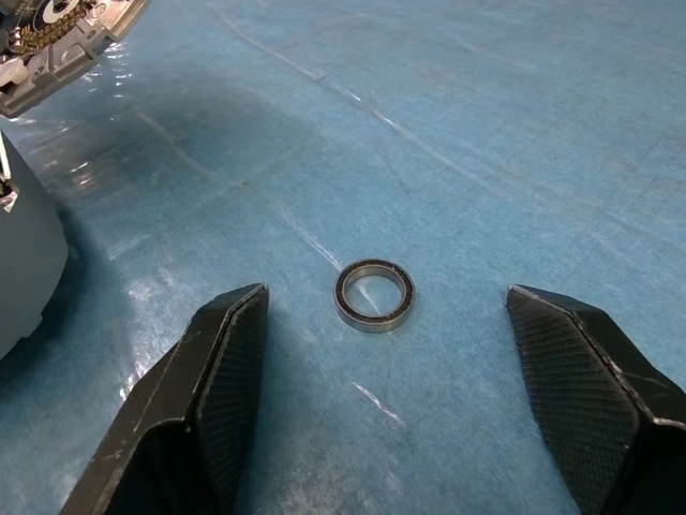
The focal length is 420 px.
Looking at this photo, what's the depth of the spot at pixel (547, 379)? Relative to the camera, the spot at pixel (547, 379) sits at a depth of 8.3cm.
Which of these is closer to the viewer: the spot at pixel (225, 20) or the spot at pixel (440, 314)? Of the spot at pixel (225, 20) and the spot at pixel (440, 314), the shallower in depth is the spot at pixel (440, 314).
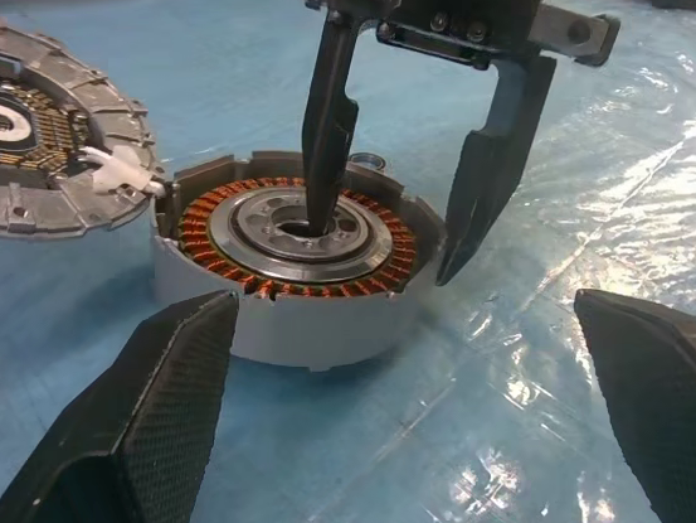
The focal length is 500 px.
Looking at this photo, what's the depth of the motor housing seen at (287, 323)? Relative to the camera, the motor housing seen at (287, 323) sits at a depth of 13.6cm.
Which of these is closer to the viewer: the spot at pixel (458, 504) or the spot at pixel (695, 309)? Of the spot at pixel (458, 504) and the spot at pixel (695, 309), the shallower in depth is the spot at pixel (458, 504).
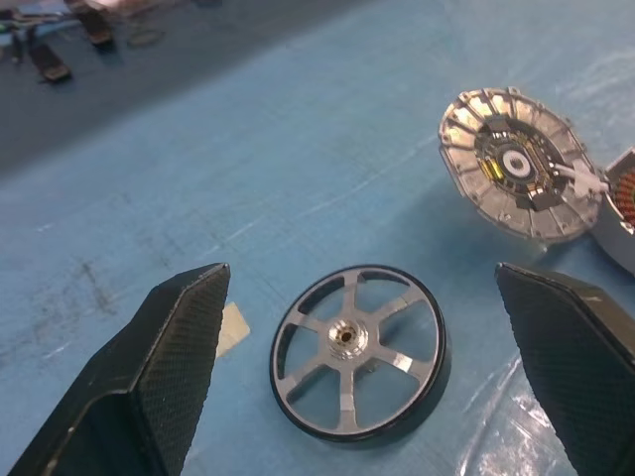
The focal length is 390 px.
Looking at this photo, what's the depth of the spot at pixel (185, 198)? Relative to the camera, the spot at pixel (185, 198) sits at a depth of 30.3cm.
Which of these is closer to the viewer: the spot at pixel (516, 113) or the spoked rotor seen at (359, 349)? Of the spot at pixel (516, 113) and the spoked rotor seen at (359, 349), the shallower in depth is the spoked rotor seen at (359, 349).
